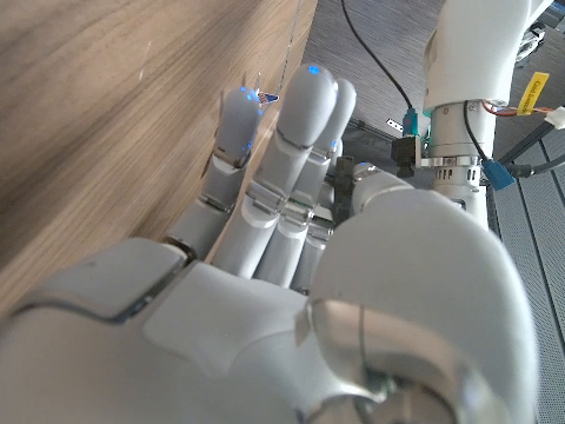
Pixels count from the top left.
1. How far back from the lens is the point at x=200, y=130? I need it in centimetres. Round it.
30
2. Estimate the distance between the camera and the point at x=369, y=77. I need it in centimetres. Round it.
188
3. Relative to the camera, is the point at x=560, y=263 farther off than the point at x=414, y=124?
yes
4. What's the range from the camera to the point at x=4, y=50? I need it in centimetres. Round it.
11
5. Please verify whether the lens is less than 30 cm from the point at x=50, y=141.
yes
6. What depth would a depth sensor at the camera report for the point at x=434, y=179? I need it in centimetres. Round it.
27
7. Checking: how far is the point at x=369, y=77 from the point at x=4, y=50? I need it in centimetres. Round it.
209
